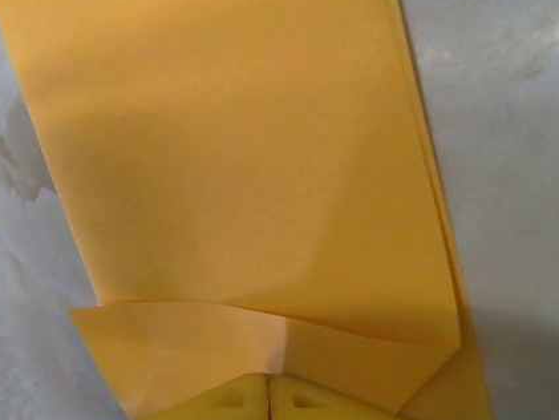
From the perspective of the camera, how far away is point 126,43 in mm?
90

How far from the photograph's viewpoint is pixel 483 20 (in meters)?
0.049

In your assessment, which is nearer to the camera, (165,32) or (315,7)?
(315,7)

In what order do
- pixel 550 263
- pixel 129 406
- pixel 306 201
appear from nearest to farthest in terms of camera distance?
1. pixel 550 263
2. pixel 306 201
3. pixel 129 406

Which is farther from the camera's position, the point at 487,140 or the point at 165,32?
the point at 165,32

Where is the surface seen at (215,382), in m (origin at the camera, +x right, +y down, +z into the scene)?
(-0.013, 0.035, 0.107)

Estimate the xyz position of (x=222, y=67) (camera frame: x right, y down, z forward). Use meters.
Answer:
(-0.008, -0.021, 0.076)

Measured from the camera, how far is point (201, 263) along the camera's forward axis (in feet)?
0.320

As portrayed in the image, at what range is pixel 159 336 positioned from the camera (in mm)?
118

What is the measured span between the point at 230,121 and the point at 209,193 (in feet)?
0.049

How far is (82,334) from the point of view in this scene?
0.148m

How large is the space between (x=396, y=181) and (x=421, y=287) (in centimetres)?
1.4

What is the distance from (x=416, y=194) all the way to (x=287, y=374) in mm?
44

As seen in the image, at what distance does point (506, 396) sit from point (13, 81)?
13.0 centimetres

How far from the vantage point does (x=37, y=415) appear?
9.53 inches

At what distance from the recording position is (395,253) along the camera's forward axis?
65mm

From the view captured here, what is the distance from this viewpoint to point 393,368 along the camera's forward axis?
72 mm

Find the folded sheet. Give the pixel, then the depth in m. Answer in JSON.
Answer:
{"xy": [223, 118], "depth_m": 0.079}
